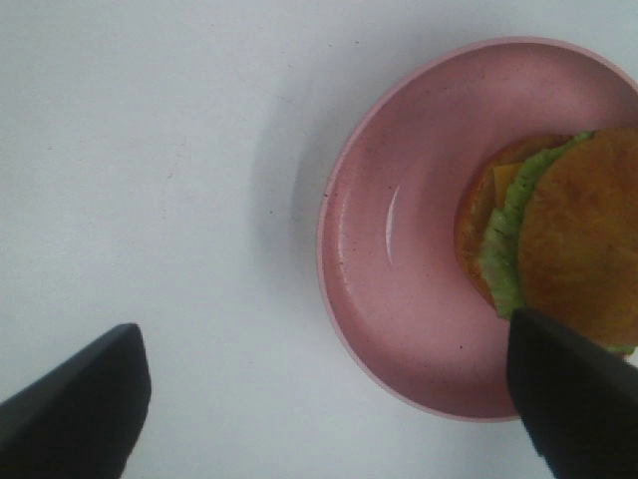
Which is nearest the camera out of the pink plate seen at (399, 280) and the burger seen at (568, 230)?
burger

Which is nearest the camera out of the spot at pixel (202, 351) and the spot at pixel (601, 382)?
spot at pixel (601, 382)

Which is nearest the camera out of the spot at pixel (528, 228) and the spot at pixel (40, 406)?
spot at pixel (40, 406)

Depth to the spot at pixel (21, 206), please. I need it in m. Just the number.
0.236

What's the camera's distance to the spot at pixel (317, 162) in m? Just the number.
0.250

